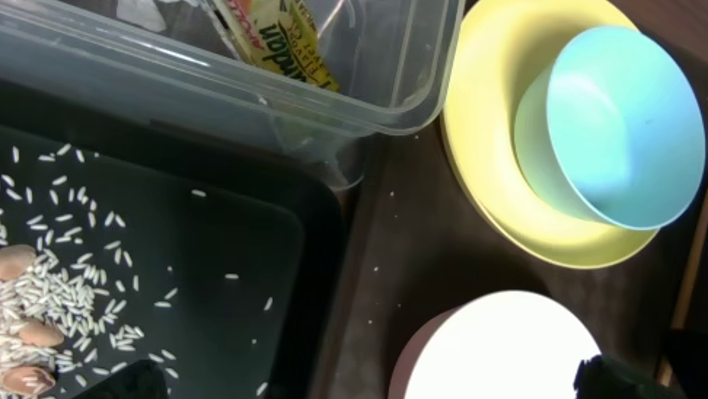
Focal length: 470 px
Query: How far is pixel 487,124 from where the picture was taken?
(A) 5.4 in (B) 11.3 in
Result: B
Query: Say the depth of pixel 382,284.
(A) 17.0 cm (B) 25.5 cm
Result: B
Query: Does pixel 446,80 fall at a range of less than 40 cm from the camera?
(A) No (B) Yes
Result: B
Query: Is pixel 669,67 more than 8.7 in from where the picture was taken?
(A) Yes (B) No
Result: A
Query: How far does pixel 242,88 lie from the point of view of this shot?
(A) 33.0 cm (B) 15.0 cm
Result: B
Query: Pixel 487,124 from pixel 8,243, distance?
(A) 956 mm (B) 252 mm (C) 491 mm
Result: B
